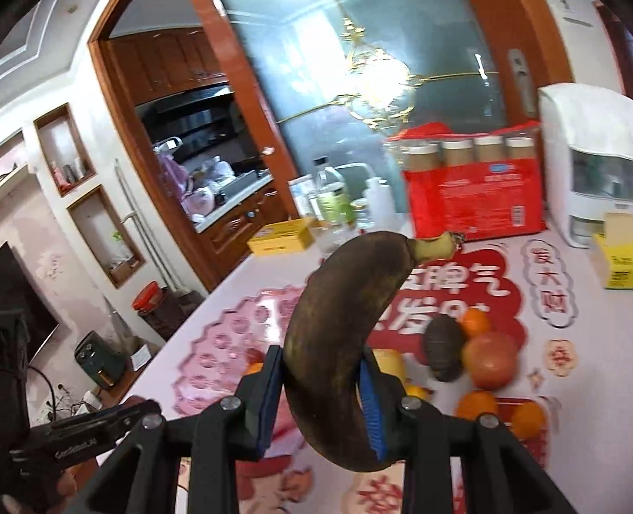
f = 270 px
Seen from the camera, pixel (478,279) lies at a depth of 14.9 inches.
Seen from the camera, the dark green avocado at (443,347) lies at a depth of 10.1 inches.
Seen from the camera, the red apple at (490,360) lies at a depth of 8.2 inches.
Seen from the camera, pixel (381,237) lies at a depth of 4.4 inches.
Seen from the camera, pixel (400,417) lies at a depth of 2.6 inches.
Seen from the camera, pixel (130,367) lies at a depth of 46.1 inches.
